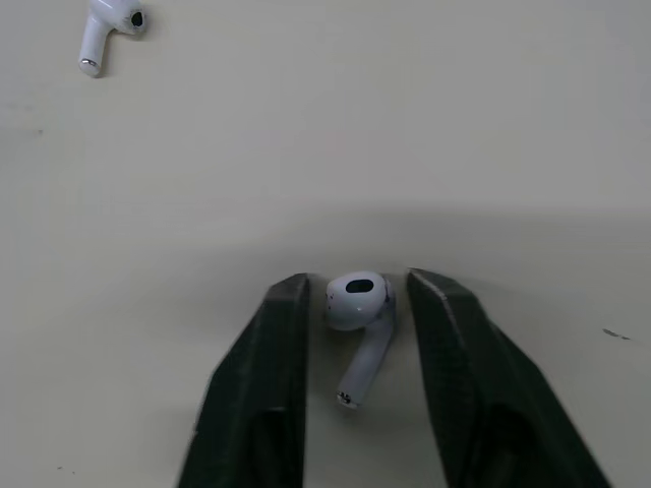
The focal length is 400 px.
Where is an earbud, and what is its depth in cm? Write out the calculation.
Position in the image: (360, 297)
Edges: (361, 271), (361, 405)
Size in the image = 405 − 271 = 134 px
Actual size ≈ 3.2 cm
Distance = focal length × actual size ÷ size in the image = 400 × 3.2 ÷ 134 = 9.6 cm
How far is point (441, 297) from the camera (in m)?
0.08
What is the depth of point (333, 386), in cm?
9.8
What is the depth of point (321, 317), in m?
0.10
